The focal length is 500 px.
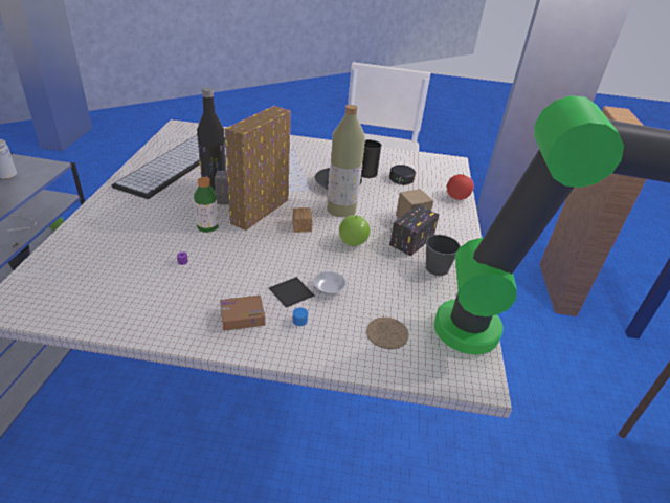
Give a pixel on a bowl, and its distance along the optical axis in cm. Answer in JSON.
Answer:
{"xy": [330, 282], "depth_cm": 120.1}

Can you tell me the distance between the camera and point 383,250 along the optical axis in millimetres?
1326

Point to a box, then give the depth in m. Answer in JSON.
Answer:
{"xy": [414, 230], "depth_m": 1.279}

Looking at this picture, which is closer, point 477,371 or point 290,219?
point 477,371

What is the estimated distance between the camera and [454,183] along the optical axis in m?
1.527

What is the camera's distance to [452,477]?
1.749 metres

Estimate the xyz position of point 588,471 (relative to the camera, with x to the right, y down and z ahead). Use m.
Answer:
(0.915, 0.791, 1.809)

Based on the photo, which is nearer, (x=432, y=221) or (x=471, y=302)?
(x=471, y=302)

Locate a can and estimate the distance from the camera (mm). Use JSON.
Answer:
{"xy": [402, 174], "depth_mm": 1604}

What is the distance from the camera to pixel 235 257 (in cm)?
125.6

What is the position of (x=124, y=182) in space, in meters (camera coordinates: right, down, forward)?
(-0.617, -0.200, 1.467)

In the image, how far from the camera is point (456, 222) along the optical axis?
1465 millimetres

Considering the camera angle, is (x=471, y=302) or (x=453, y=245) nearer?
(x=471, y=302)

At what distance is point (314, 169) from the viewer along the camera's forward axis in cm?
166.1

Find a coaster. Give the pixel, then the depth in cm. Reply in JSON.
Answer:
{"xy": [387, 332], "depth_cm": 108.2}

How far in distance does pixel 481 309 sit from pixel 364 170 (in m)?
0.760

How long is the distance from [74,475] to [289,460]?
2.314 feet

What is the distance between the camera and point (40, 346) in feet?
6.160

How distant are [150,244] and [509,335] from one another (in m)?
1.706

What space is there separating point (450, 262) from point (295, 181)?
59.3cm

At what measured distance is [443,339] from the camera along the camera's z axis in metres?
1.069
